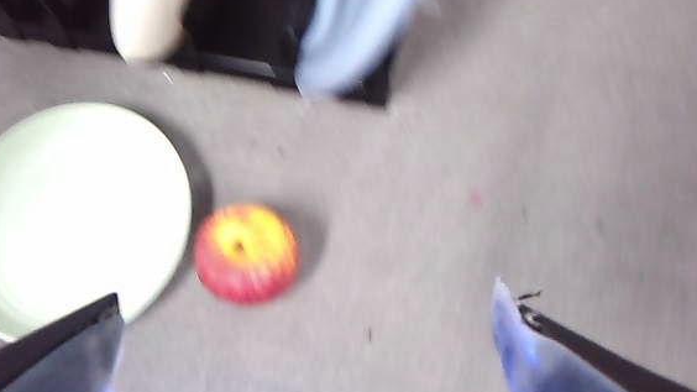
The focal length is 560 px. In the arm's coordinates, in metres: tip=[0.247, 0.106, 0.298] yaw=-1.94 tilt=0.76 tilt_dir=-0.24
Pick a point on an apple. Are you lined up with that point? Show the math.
Apple: pixel (247, 254)
Spot straight below the gripper: (354, 384)
Gap right in the image ≈ -0.068 m
Gap up in the image ≈ 0.080 m
Image right, in the arm's axes = (cos(yaw), sin(yaw)) = (cos(-1.94), sin(-1.94)) = (-0.361, -0.933)
Image up, in the arm's axes = (-sin(yaw), cos(yaw)) = (0.933, -0.361)
Move = gap right × image right + gap up × image up = -0.068 × (-0.361, -0.933) + 0.080 × (0.933, -0.361) = (0.099, 0.035) m
New position = tip + move = (0.247, 0.106) + (0.099, 0.035) = (0.346, 0.141) m
Length of the move = √(0.099² + 0.035²) = 0.105 m
Lined up (within 0.02 m)? 0.105 ≥ 0.02, so no
